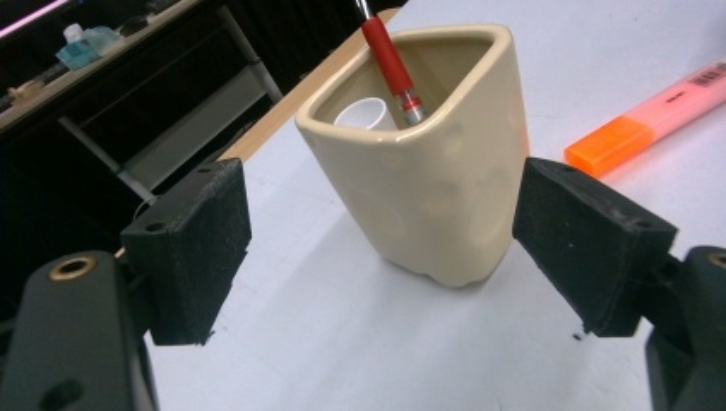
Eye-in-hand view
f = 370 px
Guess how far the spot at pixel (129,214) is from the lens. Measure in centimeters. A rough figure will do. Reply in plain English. In this image, the depth of the spot at pixel (129,214) is roughly 148 cm.
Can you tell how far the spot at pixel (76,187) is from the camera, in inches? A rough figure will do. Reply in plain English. Seen from the camera, the spot at pixel (76,187) lies at a depth of 52 in.
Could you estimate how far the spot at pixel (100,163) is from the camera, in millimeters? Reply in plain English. From the viewpoint of this photo, the spot at pixel (100,163) is 1362 mm away.
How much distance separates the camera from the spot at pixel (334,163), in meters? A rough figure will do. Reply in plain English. The spot at pixel (334,163) appears at a camera distance of 0.17 m.
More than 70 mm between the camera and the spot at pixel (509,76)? yes
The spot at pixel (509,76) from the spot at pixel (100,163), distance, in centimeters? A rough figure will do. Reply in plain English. Going straight from the spot at pixel (509,76) to the spot at pixel (100,163) covers 159 cm.
